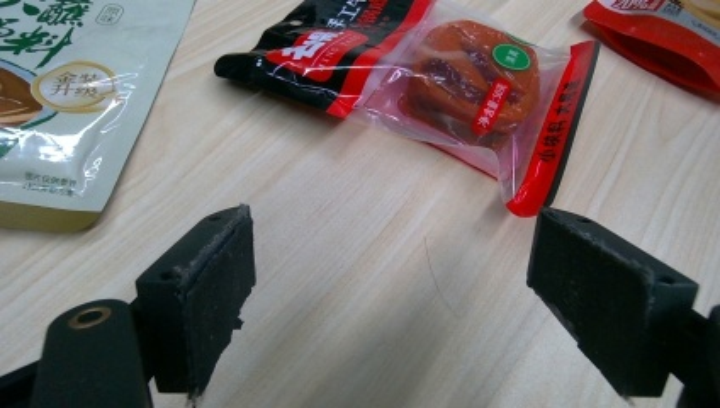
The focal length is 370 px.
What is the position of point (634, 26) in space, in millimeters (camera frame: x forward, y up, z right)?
(198, 96, 149)

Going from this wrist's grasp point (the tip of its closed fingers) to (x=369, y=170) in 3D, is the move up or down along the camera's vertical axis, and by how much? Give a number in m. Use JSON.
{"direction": "up", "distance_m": 0.022}

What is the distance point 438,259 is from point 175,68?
148 millimetres

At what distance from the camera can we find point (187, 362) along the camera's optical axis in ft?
0.206

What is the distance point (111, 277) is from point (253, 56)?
0.104 meters

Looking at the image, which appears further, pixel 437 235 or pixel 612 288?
pixel 437 235

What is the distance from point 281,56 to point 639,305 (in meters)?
0.149

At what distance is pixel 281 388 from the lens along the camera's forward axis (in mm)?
116

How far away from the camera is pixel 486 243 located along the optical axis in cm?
14.5

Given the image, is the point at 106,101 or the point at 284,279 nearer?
the point at 284,279

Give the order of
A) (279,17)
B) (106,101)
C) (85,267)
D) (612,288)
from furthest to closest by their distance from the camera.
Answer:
1. (279,17)
2. (106,101)
3. (85,267)
4. (612,288)

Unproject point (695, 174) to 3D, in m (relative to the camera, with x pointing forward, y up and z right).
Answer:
(0.170, 0.014, 0.156)

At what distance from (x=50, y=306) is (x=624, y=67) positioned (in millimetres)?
283

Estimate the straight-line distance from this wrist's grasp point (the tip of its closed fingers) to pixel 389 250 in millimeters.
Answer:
29

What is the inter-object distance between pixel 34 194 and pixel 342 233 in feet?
0.372

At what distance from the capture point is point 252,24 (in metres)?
0.191

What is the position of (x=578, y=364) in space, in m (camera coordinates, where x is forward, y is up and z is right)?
(0.127, -0.056, 0.076)

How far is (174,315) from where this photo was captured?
0.199 ft

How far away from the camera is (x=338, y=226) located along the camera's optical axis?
14.4cm

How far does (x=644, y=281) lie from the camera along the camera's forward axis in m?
0.063

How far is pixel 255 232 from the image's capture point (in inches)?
5.50

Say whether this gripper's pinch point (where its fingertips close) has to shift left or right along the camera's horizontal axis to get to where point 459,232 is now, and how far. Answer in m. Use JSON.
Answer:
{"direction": "right", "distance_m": 0.030}

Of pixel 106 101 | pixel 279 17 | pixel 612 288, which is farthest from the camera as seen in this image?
pixel 279 17

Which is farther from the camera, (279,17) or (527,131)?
(279,17)

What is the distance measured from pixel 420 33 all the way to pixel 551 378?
0.490 feet

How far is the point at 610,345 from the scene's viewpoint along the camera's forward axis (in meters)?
0.071

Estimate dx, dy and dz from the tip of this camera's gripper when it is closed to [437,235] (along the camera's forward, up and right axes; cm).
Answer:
(3.2, -0.5, 2.1)
